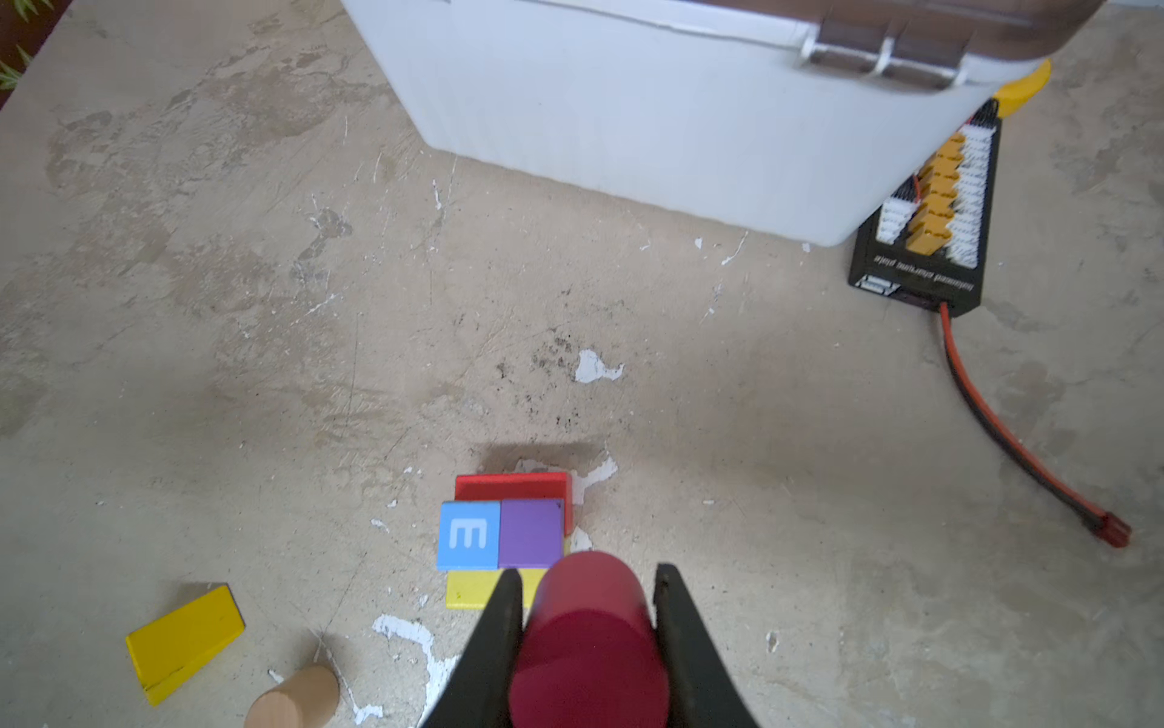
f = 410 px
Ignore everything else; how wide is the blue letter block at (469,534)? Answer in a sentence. My estimate is 3.0 centimeters.
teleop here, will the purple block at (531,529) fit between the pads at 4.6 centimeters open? Yes
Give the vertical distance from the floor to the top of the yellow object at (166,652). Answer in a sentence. Its top is 2.8 centimeters up.
